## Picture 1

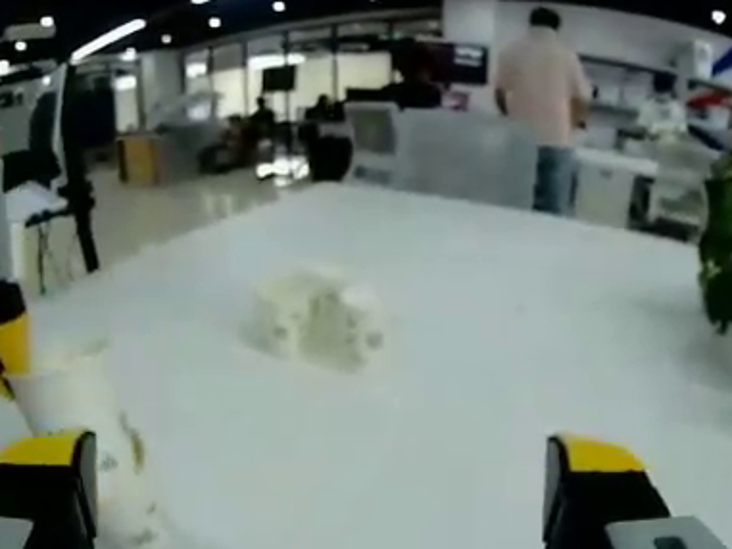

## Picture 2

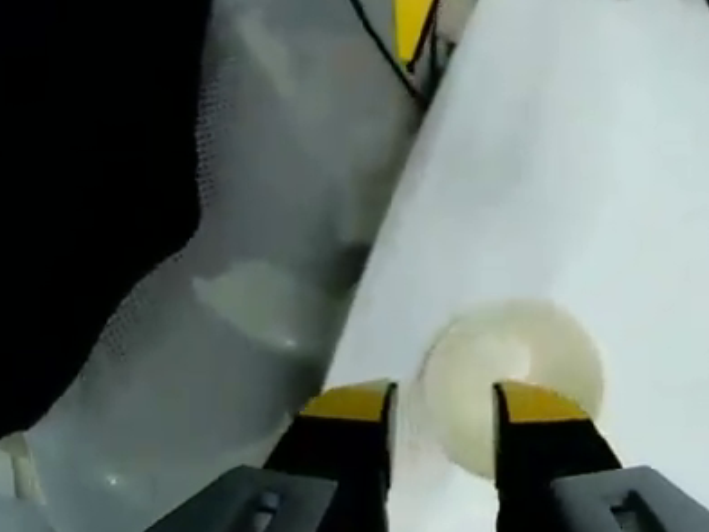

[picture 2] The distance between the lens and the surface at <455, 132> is 27 centimetres.
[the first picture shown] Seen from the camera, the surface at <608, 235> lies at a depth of 92 centimetres.
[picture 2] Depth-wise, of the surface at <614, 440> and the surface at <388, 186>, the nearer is the surface at <614, 440>.
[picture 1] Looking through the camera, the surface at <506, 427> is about 36 centimetres away.
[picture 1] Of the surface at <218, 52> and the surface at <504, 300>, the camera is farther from the surface at <218, 52>.
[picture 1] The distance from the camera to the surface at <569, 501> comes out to 8 centimetres.
